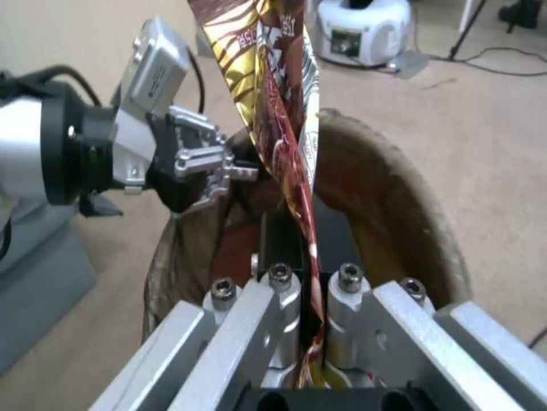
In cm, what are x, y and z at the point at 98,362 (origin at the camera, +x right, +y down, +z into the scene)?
(-39.6, 26.7, 62.0)

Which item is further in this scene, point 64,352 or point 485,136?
point 485,136

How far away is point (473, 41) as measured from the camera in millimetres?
1705

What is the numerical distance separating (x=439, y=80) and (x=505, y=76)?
0.337m

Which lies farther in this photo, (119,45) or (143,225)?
(119,45)

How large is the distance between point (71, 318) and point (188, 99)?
0.887 m

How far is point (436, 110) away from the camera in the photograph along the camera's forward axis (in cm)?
125.2

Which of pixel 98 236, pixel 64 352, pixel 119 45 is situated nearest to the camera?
pixel 64 352

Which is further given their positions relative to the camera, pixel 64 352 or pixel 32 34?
pixel 32 34

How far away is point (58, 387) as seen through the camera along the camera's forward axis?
1.939 ft

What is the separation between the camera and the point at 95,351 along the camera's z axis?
2.086 ft

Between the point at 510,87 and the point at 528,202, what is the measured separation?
0.707 metres

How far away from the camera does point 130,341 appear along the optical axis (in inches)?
25.41

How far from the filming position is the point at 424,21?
196.6 centimetres

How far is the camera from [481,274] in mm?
729

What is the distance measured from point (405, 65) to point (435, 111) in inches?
12.96

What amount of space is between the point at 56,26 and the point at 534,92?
211.6 centimetres

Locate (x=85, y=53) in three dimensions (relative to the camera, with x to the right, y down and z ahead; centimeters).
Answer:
(-83.4, -49.9, 121.9)

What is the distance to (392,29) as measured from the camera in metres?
1.449

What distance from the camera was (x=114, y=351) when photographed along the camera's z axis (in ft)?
2.074

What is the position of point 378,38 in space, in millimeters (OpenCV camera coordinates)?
(549, -652, 1454)

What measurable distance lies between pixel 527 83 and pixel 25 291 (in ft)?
6.647

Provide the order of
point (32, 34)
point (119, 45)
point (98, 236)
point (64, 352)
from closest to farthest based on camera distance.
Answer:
point (64, 352) < point (98, 236) < point (32, 34) < point (119, 45)
